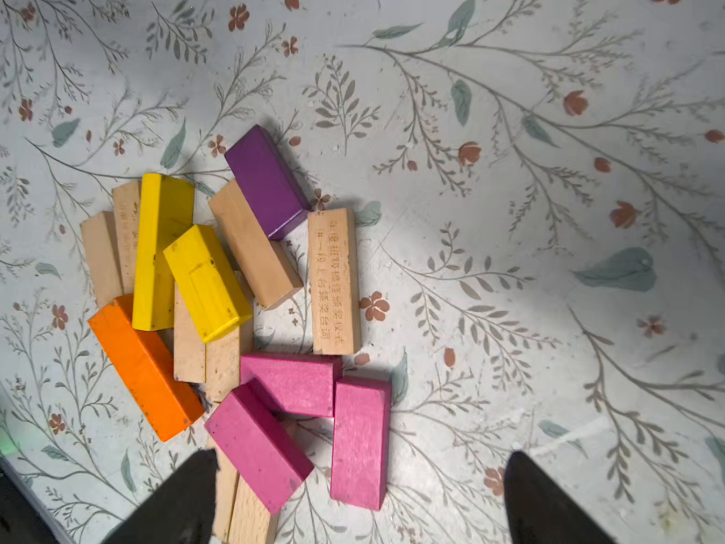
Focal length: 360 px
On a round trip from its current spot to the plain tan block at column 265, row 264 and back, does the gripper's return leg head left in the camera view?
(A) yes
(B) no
(B) no

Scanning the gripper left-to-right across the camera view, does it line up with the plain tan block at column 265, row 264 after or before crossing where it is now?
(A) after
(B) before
(B) before

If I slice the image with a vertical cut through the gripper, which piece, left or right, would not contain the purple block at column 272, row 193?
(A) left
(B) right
(B) right

